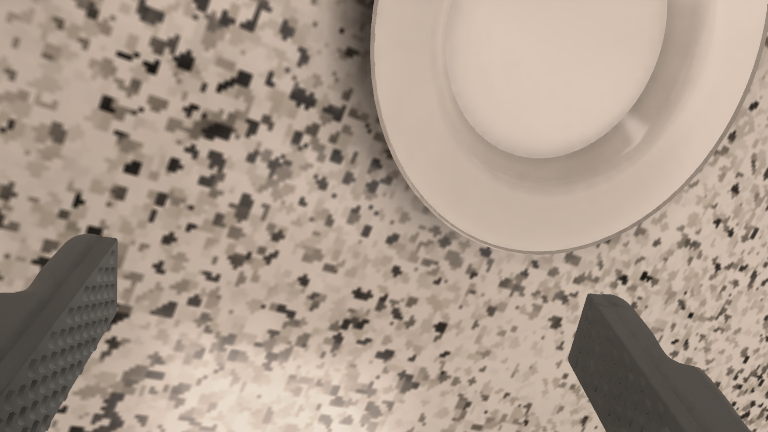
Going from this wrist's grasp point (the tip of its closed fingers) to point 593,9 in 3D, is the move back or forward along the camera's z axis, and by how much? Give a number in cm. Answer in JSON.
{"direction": "forward", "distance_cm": 8.3}

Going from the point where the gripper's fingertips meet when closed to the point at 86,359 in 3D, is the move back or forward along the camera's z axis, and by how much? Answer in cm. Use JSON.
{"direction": "back", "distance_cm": 2.3}

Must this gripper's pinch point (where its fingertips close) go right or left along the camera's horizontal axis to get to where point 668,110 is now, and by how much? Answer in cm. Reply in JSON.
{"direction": "right", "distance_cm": 11.7}

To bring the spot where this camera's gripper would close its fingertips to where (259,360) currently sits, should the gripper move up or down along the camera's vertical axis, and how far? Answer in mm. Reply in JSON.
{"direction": "down", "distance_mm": 33}

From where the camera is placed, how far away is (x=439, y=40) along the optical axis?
0.721ft

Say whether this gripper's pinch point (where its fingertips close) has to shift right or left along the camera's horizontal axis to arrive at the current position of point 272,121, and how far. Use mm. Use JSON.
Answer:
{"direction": "left", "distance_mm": 30}

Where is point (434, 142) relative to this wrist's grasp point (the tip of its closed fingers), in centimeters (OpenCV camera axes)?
(2.4, -4.5, 6.3)

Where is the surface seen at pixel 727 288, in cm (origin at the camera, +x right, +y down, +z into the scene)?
(17.1, 3.6, 33.8)

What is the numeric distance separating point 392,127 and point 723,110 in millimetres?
140

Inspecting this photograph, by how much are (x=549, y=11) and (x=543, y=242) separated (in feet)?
0.276

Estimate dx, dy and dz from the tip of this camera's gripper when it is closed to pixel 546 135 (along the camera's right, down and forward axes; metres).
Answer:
(0.069, -0.051, 0.096)

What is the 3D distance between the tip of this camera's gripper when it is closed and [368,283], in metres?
0.096

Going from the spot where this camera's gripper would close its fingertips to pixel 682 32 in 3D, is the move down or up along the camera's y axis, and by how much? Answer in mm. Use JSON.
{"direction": "up", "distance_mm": 91}

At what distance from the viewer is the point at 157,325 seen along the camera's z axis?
234 millimetres

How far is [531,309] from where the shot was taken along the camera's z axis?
0.295m

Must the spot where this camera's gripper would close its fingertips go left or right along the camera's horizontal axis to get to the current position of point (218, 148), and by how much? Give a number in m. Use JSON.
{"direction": "left", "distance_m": 0.047}

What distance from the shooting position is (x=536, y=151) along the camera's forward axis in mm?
260

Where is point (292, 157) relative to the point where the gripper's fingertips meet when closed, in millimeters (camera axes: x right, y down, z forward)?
(-24, -41, 67)

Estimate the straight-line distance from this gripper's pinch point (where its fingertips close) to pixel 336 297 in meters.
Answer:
0.094

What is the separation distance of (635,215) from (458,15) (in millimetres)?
108
